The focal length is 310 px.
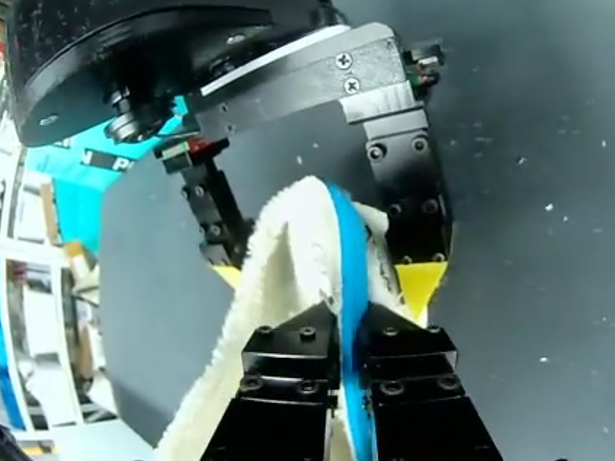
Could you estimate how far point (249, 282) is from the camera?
0.452 ft

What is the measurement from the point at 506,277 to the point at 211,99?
0.144m

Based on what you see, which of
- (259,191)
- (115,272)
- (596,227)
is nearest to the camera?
(596,227)

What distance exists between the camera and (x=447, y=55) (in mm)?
141

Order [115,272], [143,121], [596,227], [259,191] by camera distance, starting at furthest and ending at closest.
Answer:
[115,272], [259,191], [596,227], [143,121]

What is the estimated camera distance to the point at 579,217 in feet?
0.327

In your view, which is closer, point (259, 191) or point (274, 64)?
point (274, 64)

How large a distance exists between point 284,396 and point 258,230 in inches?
3.34

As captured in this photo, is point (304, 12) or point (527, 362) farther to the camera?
point (527, 362)

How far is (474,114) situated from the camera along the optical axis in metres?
0.132

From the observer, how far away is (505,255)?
120 mm

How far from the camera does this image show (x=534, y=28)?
0.110 meters

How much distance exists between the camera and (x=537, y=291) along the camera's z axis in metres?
0.110

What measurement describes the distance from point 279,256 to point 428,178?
0.078 m

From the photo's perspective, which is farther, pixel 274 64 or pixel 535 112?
pixel 535 112

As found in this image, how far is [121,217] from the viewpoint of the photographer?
0.354m

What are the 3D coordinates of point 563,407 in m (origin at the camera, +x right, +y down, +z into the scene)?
(0.118, 0.095, 0.092)

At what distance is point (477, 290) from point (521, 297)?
22mm

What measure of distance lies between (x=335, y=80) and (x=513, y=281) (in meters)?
0.116

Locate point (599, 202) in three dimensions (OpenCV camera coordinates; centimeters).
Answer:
(13.3, -0.8, 9.3)

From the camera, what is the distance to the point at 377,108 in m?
0.077

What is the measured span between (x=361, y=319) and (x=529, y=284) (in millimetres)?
83

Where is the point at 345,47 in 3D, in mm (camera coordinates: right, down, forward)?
(9, -48, 71)
